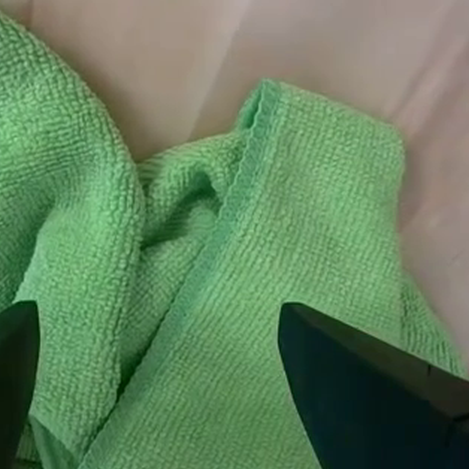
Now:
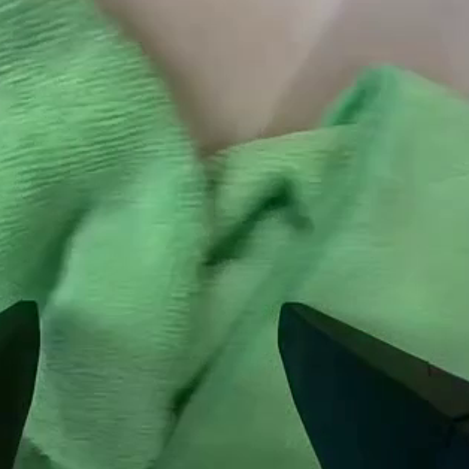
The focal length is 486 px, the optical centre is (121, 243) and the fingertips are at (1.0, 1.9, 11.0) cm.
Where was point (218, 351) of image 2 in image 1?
[163, 313]
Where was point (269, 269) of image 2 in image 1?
[196, 246]
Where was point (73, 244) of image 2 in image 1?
[38, 231]
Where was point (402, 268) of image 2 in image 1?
[303, 236]
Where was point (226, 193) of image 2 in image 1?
[157, 186]
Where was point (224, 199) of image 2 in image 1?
[157, 191]
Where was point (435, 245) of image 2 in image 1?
[329, 217]
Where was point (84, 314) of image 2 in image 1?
[49, 288]
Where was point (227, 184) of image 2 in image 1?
[158, 179]
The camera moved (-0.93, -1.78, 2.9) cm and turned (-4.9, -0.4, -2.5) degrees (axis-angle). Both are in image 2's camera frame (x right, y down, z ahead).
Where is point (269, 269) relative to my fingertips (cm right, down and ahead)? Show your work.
Same point in image 1: (196, 246)
Lens distortion: small
Without the rotation = (196, 246) rotated by (4.9, 0.4, 2.5) degrees = (200, 208)
Disparity in x = 200 − 269 = -69 px
Pixels from centre = 200 − 121 = 79 px
Depth = (focal length × move right − pixels from centre × move ahead) ÷ disparity = (486 × (-0.93) − 79 × 2.9) ÷ (-69) = (-451.98 − 229.1) ÷ (-69) = -681.08 ÷ (-69) = 9.9 cm
Right of the camera = (x − centre x) × depth ÷ focal length = (269 − 121) × 9.9 ÷ 486 = 3.0 cm
Down from the camera = (y − centre y) × depth ÷ focal length = (269 − 243) × 9.9 ÷ 486 = 0.5 cm
Offset = (right, down, depth) − fingertips = (3.0, 0.5, 9.9) − (1.0, 1.9, 11.0) = (2.0, -1.4, -1.1) cm
Is that point where the fingertips would close? maybe
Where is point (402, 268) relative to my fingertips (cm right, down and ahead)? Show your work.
Same point in image 1: (303, 236)
Lens distortion: small
Without the rotation = (303, 236) rotated by (4.9, 0.4, 2.5) degrees = (309, 202)
Disparity in x = 309 − 402 = -93 px
Pixels from centre = 309 − 121 = 188 px
Depth = (focal length × move right − pixels from centre × move ahead) ÷ disparity = (486 × (-0.93) − 188 × 2.9) ÷ (-93) = (-451.98 − 545.2) ÷ (-93) = -997.18 ÷ (-93) = 10.7 cm
Right of the camera = (x − centre x) × depth ÷ focal length = (402 − 121) × 10.7 ÷ 486 = 6.2 cm
Down from the camera = (y − centre y) × depth ÷ focal length = (268 − 243) × 10.7 ÷ 486 = 0.6 cm
Offset = (right, down, depth) − fingertips = (6.2, 0.6, 10.7) − (1.0, 1.9, 11.0) = (5.2, -1.3, -0.3) cm
Is that point where the fingertips would close? no
